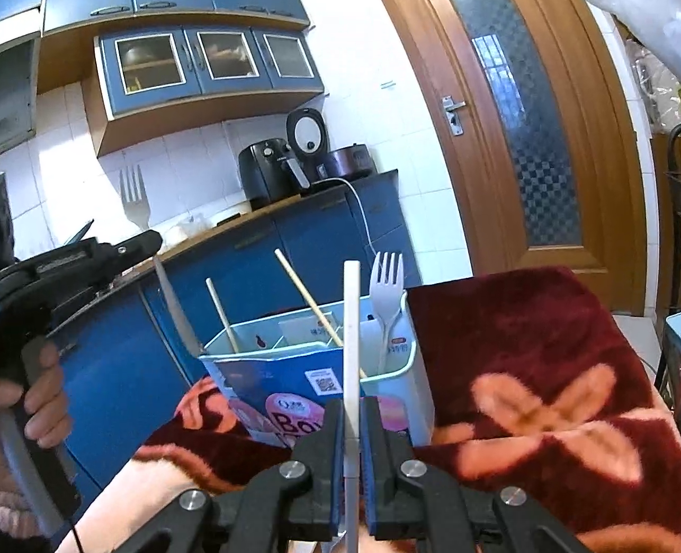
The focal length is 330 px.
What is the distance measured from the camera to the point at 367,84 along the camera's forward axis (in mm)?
1398

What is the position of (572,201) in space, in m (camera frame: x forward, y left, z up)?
(1.063, -0.939, 0.346)

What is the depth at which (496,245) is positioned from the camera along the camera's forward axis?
4.416 ft

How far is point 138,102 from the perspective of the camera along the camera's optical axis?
2.725 ft

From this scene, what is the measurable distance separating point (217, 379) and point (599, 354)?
363 mm

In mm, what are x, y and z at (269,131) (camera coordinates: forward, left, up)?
(1610, 381, 795)

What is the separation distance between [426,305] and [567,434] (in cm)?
29.9

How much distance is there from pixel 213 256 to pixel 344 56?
1255 millimetres

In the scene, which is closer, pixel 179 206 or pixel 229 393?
pixel 229 393

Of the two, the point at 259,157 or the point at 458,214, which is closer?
the point at 259,157

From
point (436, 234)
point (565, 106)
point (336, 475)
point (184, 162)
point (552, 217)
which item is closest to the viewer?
point (336, 475)

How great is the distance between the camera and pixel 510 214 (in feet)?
4.114

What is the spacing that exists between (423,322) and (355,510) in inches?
13.05

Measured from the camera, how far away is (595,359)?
22.6cm

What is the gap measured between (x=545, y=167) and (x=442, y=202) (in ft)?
1.711

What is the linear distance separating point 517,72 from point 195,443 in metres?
1.501

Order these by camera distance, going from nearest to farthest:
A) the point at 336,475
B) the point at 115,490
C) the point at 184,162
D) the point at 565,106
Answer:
the point at 336,475, the point at 115,490, the point at 565,106, the point at 184,162

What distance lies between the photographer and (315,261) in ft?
3.697

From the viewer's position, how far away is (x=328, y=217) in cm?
118.8

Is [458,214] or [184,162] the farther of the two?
[458,214]

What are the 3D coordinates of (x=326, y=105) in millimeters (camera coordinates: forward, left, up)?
(1570, 78, 926)

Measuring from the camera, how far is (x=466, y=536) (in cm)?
4.6

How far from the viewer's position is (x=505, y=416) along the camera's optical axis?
0.236 m
